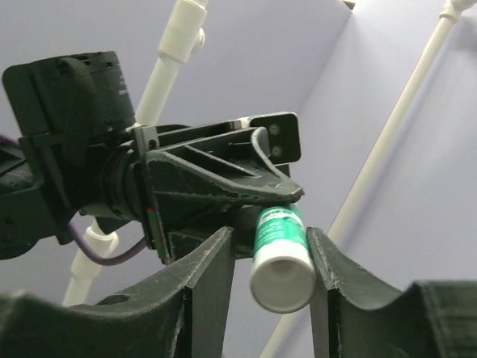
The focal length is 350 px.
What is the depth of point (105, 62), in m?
0.23
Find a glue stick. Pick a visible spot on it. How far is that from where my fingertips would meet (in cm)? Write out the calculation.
Where the fingertips would meet: at (270, 236), depth ~ 14.9 cm
Glue stick: at (284, 272), depth ~ 11.0 cm
Ahead = object depth - fingertip depth = 11.0 - 14.9 = -3.9 cm
Right of the fingertips ~ 0.6 cm
Down from the fingertips ~ 0.6 cm
Total distance = sqrt(ahead**2 + right**2 + down**2) = sqrt((-3.9)**2 + 0.6**2 + 0.6**2) = 4.0 cm
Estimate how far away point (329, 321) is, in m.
0.08
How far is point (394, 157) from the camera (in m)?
0.69
